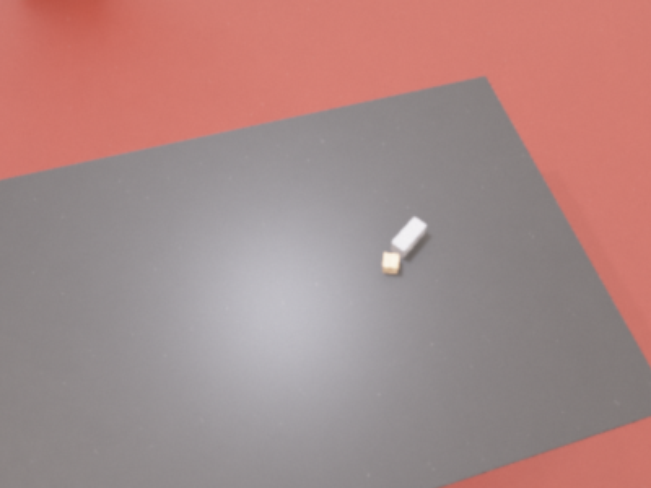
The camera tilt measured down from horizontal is 63 degrees.
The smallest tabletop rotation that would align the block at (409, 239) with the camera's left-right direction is 49 degrees.
